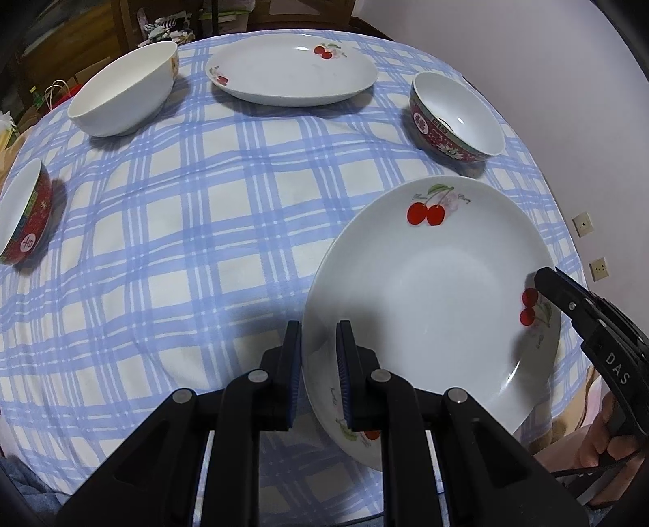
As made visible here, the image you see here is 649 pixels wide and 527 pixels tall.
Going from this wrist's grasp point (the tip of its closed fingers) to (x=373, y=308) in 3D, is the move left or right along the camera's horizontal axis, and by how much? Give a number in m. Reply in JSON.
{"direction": "right", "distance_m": 0.029}

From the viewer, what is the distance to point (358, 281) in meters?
0.13

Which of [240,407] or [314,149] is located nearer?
[240,407]

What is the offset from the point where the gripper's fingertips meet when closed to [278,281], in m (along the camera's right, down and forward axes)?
(-0.027, -0.024, 0.026)

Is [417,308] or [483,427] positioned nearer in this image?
[483,427]

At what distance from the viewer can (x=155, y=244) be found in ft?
0.48

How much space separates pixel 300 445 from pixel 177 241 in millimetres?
157

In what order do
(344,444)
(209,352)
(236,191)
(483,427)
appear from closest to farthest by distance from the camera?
(483,427) < (344,444) < (209,352) < (236,191)

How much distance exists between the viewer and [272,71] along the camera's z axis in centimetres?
22.5

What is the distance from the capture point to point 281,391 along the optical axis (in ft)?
0.24

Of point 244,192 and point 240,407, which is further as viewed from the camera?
point 244,192

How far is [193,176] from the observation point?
16.3cm

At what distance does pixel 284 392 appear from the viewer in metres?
0.07

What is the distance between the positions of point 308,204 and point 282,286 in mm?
60

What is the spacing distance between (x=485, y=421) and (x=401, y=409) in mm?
28

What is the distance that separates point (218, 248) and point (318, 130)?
4.81 inches

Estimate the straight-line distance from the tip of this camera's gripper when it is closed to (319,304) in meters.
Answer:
0.02

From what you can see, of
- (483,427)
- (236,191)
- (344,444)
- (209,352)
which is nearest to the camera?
(483,427)

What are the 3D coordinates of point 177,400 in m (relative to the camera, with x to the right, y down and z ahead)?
(-0.046, 0.043, 0.061)

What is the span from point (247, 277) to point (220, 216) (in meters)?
0.05

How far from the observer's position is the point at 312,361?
0.11 meters

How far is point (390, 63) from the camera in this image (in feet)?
0.89

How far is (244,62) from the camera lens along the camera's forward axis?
0.22 meters

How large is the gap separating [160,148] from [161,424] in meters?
0.21

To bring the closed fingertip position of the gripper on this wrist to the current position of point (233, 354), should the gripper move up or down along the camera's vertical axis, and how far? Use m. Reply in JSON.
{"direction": "down", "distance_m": 0.020}

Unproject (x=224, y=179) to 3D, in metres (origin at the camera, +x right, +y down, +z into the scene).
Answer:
(-0.071, -0.062, 0.166)

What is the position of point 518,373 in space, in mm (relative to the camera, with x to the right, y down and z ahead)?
(148, 82, 130)
